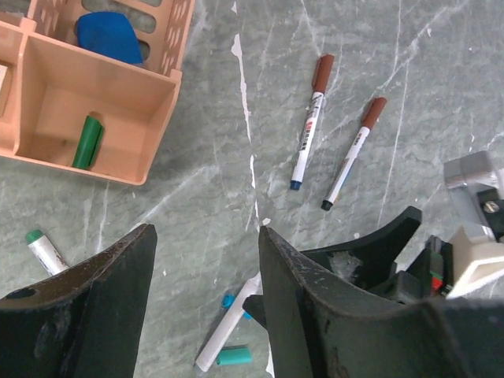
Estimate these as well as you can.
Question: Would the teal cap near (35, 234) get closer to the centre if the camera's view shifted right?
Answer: no

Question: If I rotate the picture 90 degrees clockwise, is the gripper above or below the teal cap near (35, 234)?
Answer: below

